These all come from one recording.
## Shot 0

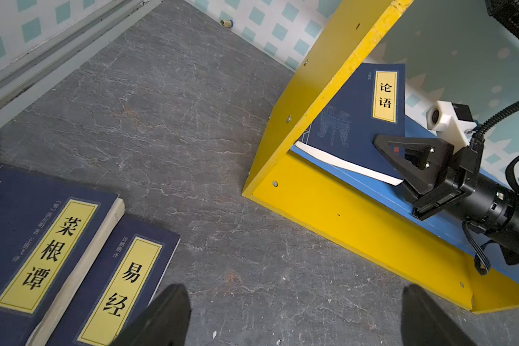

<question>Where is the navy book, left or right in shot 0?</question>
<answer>right</answer>
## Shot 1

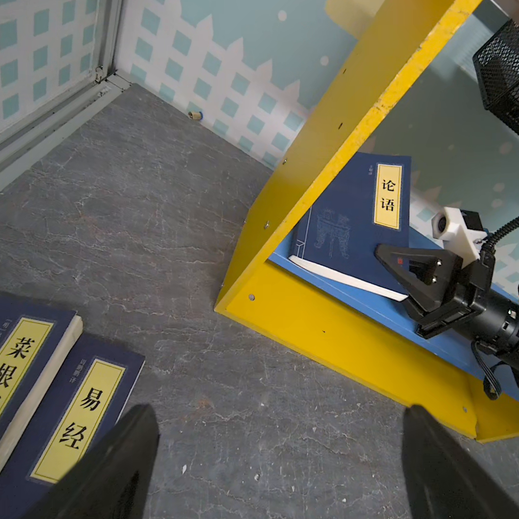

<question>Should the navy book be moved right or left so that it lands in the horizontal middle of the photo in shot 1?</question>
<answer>left</answer>
